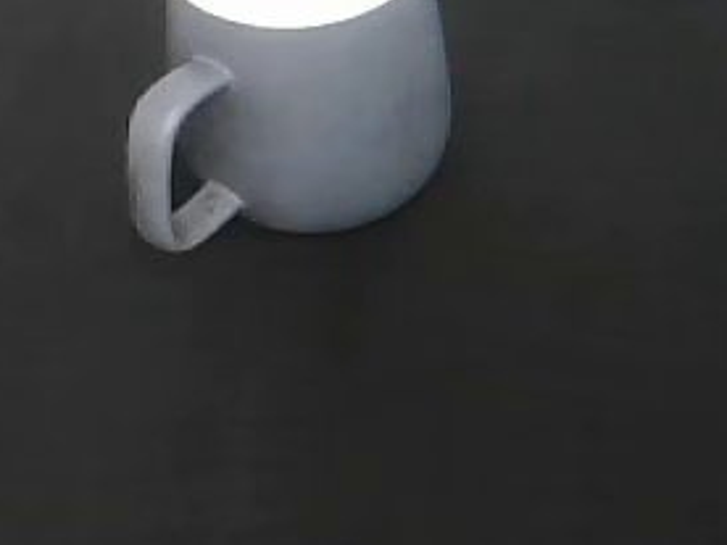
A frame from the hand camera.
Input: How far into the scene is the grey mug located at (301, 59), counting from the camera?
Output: 0.357 meters
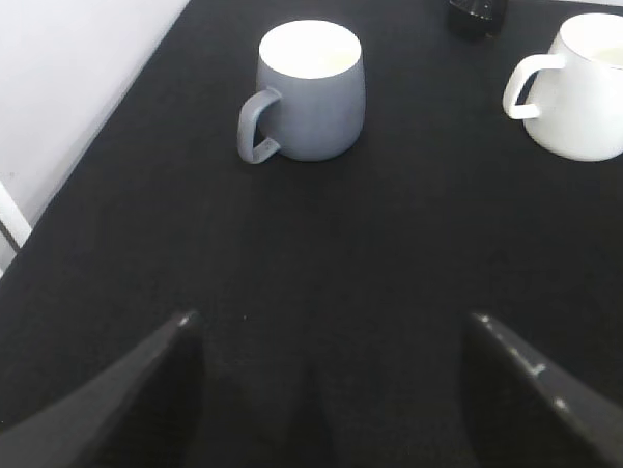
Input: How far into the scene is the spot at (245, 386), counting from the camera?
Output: 0.277 meters
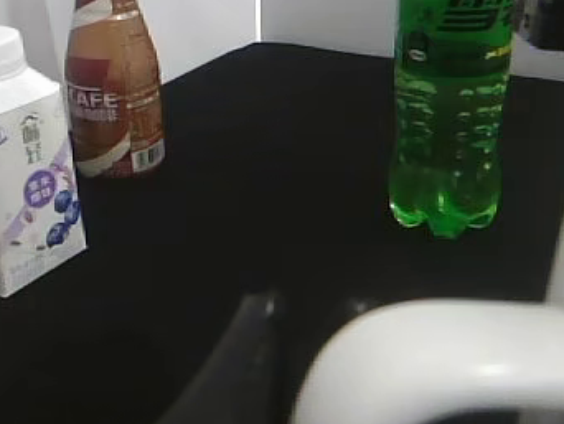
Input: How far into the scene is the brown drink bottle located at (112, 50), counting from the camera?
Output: 0.486 meters
